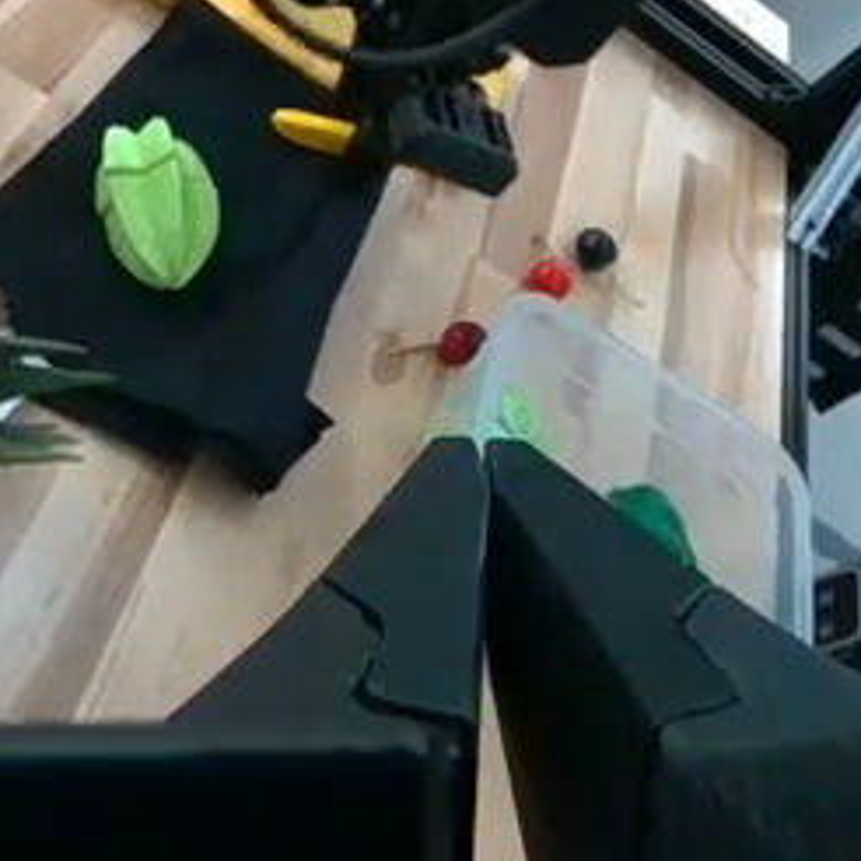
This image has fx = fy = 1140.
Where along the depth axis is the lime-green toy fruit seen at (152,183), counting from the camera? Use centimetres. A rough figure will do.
~48 cm

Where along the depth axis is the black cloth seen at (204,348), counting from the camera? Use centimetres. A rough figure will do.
~48 cm

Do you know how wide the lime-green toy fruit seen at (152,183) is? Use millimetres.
~48 mm

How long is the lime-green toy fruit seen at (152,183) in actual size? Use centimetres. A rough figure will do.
~7 cm

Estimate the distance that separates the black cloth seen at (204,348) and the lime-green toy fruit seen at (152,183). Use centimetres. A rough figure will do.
~7 cm

